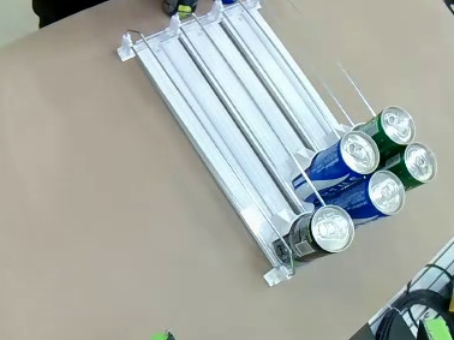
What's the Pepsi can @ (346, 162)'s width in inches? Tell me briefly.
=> For the Pepsi can @ (346, 162), the width is 2.1 inches.
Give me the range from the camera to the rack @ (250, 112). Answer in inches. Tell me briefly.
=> The distance between the lens and the rack @ (250, 112) is 23.5 inches.
